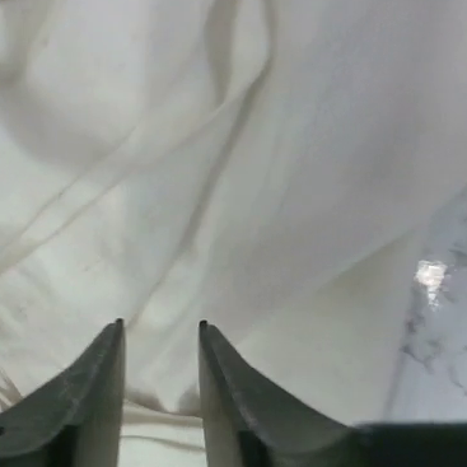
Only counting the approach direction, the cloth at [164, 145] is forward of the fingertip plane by 0.07m.
